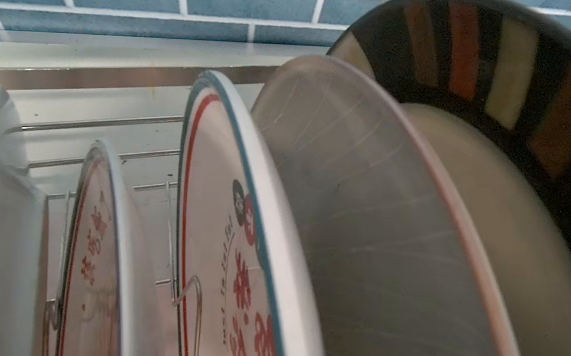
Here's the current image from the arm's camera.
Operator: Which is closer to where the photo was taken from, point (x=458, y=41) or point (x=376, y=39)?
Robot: Point (x=458, y=41).
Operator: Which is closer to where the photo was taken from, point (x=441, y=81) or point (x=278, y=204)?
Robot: Point (x=278, y=204).
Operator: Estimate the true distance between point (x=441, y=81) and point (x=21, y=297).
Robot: 12.3 centimetres.
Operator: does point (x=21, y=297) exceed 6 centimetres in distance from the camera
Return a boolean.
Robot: True
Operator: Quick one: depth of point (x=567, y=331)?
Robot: 8.3 centimetres.
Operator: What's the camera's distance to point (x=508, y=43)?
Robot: 8.7 centimetres.
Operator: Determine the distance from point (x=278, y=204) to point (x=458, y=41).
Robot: 7.0 centimetres.
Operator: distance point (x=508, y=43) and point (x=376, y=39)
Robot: 6.0 centimetres.
